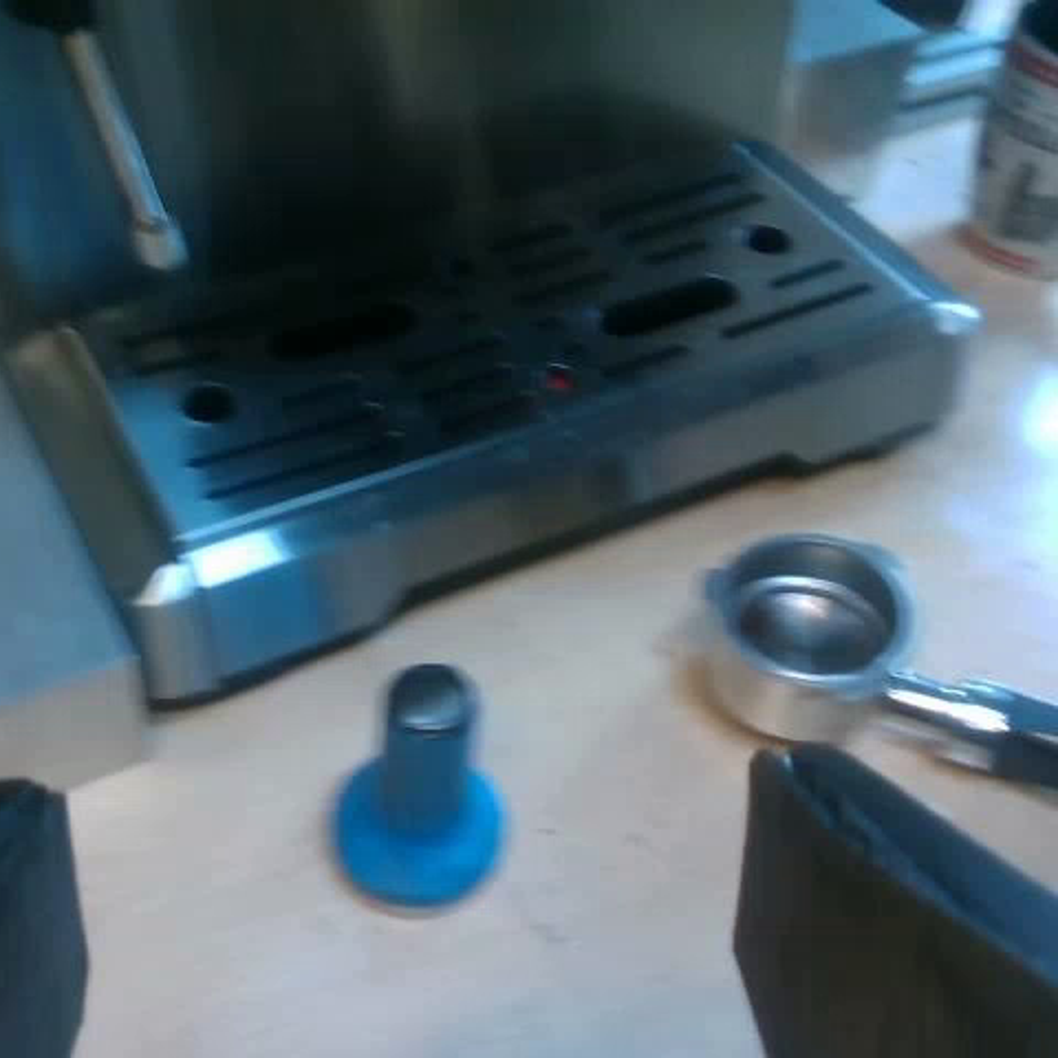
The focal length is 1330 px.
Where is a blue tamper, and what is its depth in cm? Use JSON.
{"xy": [419, 827], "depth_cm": 36.9}
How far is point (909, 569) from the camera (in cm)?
46.8
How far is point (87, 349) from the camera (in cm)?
43.8
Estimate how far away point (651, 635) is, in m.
0.44
